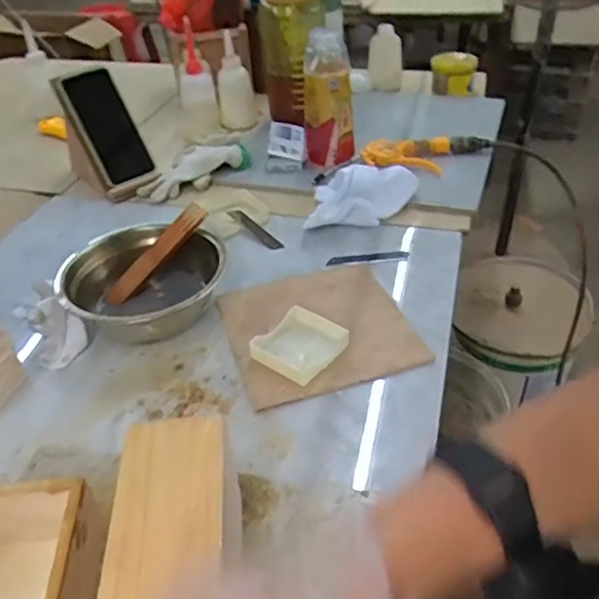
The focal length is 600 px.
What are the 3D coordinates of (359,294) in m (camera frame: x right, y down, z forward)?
(0.068, -0.006, 0.685)

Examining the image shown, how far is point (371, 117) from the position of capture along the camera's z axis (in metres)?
1.247

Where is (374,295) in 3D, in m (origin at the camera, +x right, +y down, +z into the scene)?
(0.085, -0.005, 0.684)

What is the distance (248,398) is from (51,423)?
18.5cm

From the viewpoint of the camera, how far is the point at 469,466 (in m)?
0.287

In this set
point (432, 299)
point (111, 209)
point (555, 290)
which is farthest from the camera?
point (555, 290)

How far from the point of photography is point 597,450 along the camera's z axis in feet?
0.976

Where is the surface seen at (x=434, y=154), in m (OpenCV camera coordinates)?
(0.205, -0.220, 0.918)

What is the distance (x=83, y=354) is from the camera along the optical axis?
24.75 inches

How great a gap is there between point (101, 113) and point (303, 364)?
54.5cm

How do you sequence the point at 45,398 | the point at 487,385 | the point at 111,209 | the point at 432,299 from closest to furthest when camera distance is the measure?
the point at 45,398 < the point at 432,299 < the point at 111,209 < the point at 487,385

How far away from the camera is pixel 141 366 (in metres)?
0.611

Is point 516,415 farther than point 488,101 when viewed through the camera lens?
No

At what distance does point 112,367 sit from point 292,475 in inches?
9.11

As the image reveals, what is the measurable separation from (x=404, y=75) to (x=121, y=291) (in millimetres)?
803

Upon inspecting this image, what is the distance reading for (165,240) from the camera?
2.230 feet

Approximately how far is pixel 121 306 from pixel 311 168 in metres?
0.374

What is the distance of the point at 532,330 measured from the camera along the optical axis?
127.8cm

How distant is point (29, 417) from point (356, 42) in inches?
78.78

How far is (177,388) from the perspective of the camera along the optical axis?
0.580 metres

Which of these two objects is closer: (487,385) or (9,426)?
(9,426)

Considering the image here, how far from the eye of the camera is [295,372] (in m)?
0.568

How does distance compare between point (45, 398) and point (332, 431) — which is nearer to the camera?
point (332, 431)
